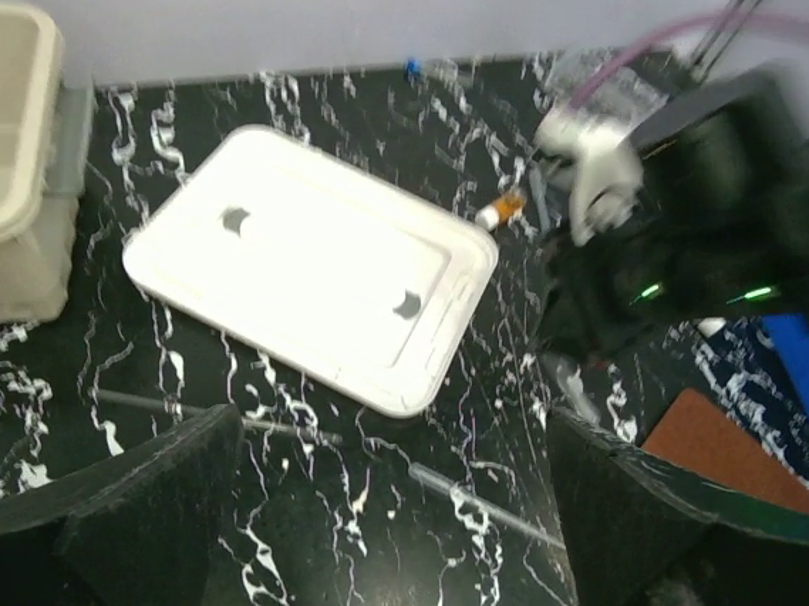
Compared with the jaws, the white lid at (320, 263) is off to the left.
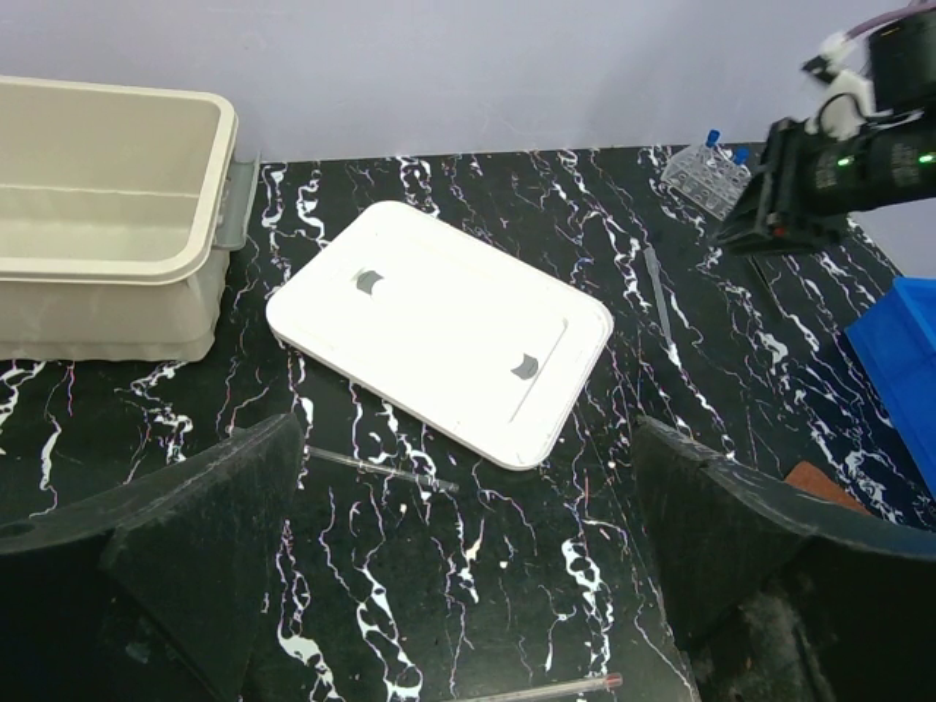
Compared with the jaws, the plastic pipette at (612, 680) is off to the right.
